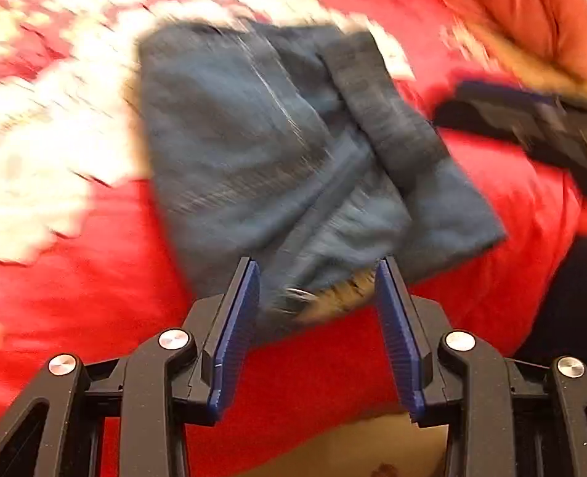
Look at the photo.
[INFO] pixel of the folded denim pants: (291, 161)
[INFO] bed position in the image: (8, 130)
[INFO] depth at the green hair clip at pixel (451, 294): not found
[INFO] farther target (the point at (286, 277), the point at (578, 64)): the point at (578, 64)
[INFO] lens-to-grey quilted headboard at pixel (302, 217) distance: not in the image
